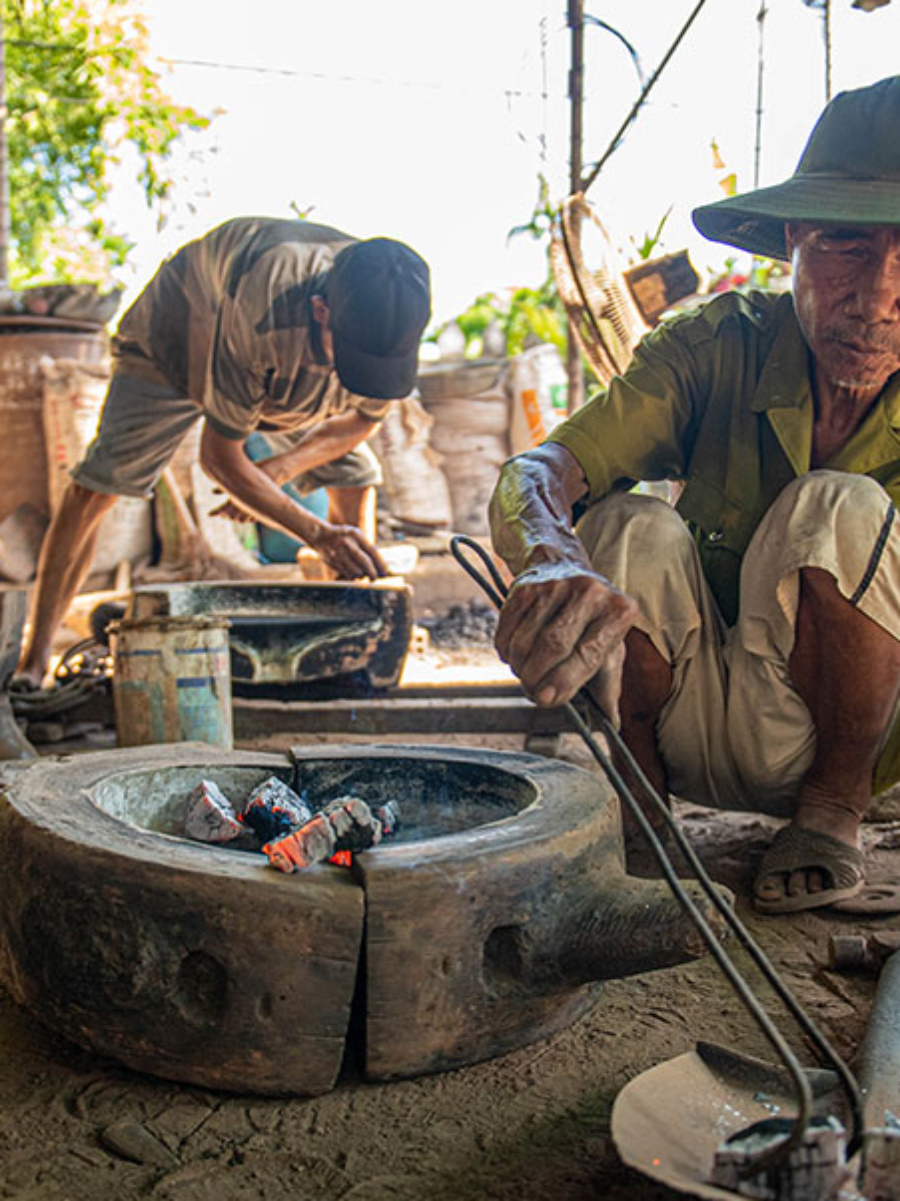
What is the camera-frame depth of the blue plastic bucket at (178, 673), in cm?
280.9
